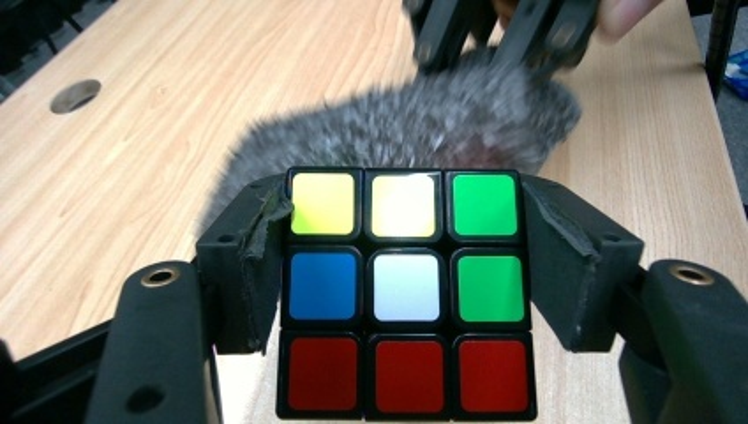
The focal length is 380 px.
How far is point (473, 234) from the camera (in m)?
0.091
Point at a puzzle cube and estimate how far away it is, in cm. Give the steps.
Position in the image: (406, 292)
Opposite edges: (281, 294), (528, 294)
Apparent size = 528 - 281 = 247 px
Real size ~ 5.6 cm
Distance = focal length * real size / apparent size = 380 * 5.6 / 247 = 8.6 cm
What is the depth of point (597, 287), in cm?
6.9
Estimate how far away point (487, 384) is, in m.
0.081
